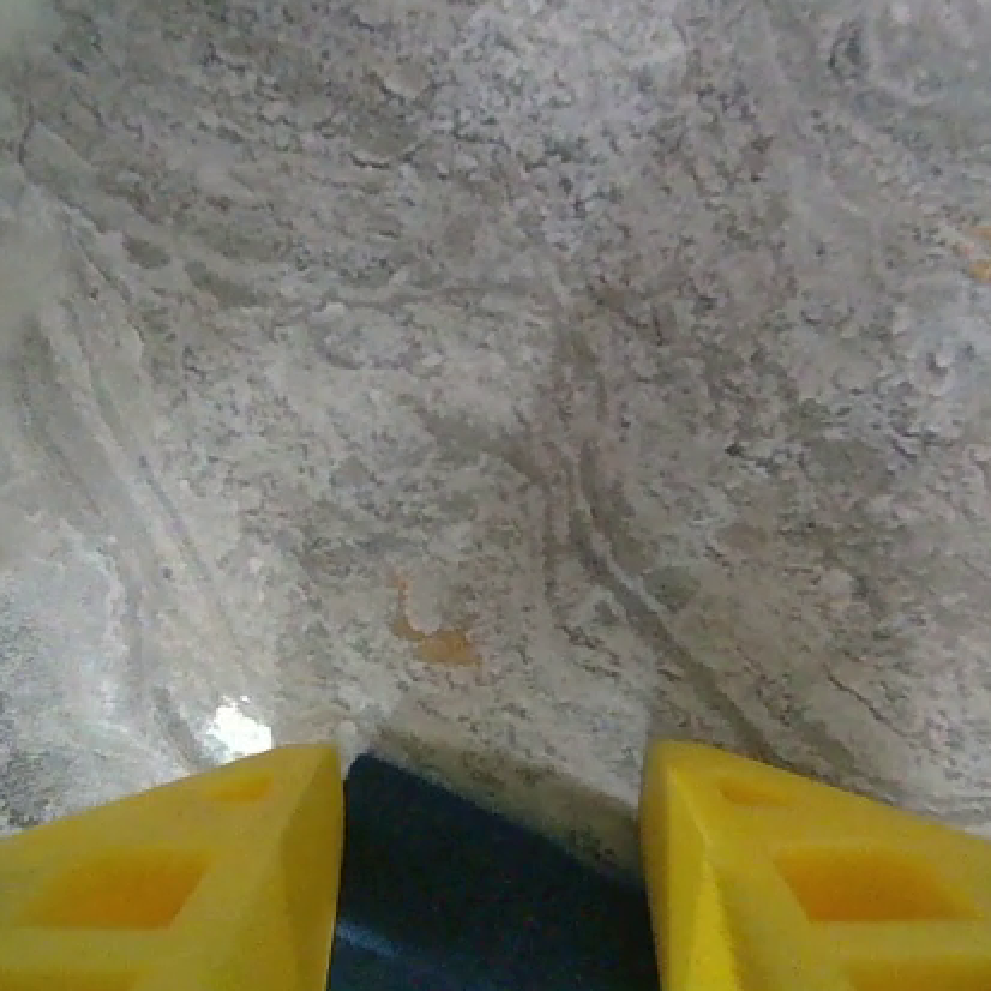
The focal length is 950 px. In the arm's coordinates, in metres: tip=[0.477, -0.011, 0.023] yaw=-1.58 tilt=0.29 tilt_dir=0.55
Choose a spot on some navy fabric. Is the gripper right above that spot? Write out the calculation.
Navy fabric: at (469, 915)
Where the gripper would land: (494, 781)
Offset right in the image ≈ -0.002 m
Offset up in the image ≈ -0.011 m
Image right, in the arm's axes = (cos(yaw), sin(yaw)) = (cos(-1.58), sin(-1.58)) = (-0.009, -1.000)
Image up, in the arm's axes = (-sin(yaw), cos(yaw)) = (1.000, -0.009)
Move = offset right · image right + offset up · image up = -0.002 · (-0.009, -1.000) + (-0.011) · (1.000, -0.009) = (-0.011, 0.002) m
Goal = tip + move = (0.477, -0.011) + (-0.011, 0.002) = (0.466, -0.009) m
Length of the move = √((-0.011)² + 0.002²) = 0.011 m
Lined up (within 0.02 m)? 0.011 < 0.02, so yes
